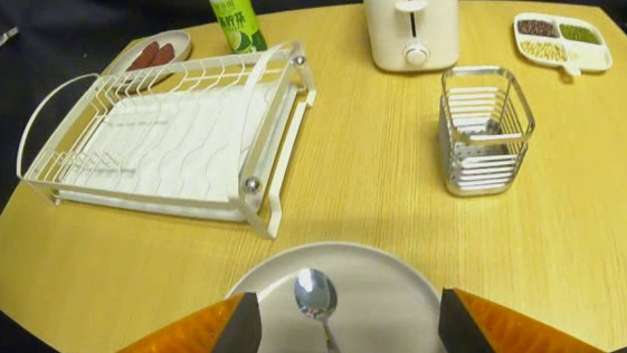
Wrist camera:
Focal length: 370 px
Judge whether the round grey plate at (398, 320) lies more than 54 cm away from the camera.
a. Yes
b. No
b.
For my depth test, please say which of point (253, 226) and the white dish rack at (174, 135) is the farther object.
a. point (253, 226)
b. the white dish rack at (174, 135)
b.
Which one's further back, the spoon at (331, 347) or the toaster at (410, 7)?
a. the toaster
b. the spoon
a.
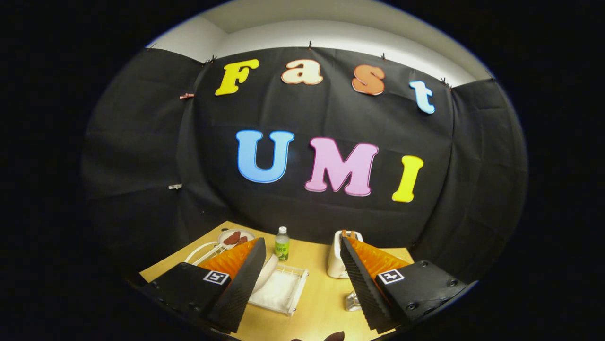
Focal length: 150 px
Judge whether point (309, 141) lies more than 43 cm away from the camera.
a. No
b. Yes
b.
For my depth test, please say which of point (409, 250) and point (369, 87) is the farther object.
a. point (409, 250)
b. point (369, 87)
a.
